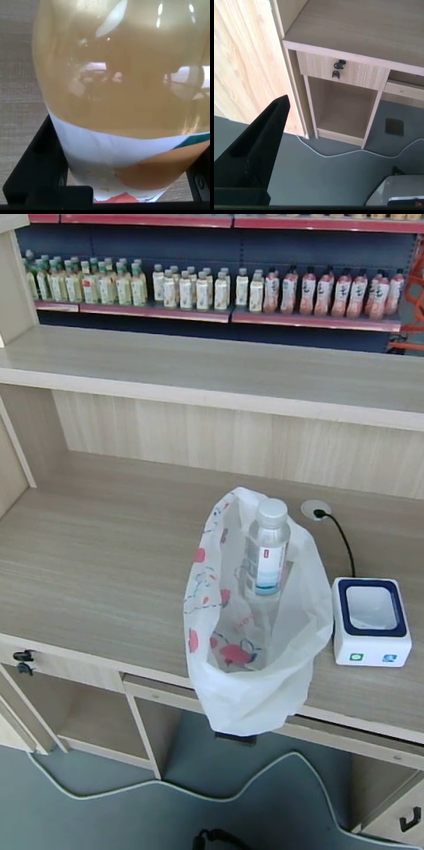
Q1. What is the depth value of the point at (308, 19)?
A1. Approximately 601 mm

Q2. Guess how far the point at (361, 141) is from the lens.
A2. Approximately 993 mm

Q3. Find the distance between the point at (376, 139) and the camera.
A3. Approximately 1085 mm

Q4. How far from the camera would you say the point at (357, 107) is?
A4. Approximately 1068 mm

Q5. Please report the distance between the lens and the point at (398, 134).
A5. Approximately 1090 mm

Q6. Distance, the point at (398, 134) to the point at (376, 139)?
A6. Approximately 145 mm

